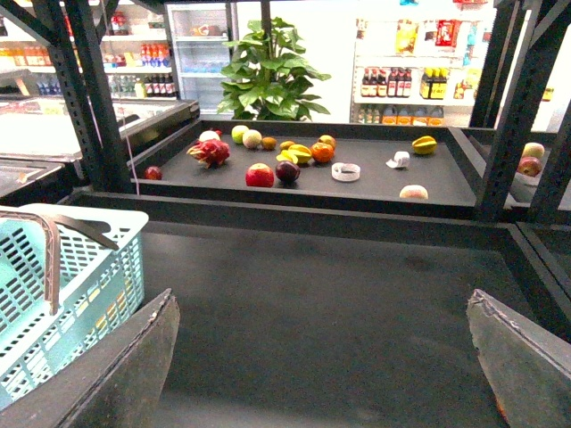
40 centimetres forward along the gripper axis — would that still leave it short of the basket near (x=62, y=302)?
no

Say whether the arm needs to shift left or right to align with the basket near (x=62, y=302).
left

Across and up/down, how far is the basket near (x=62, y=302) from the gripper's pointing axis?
27.8 centimetres to the left, 23.1 centimetres down

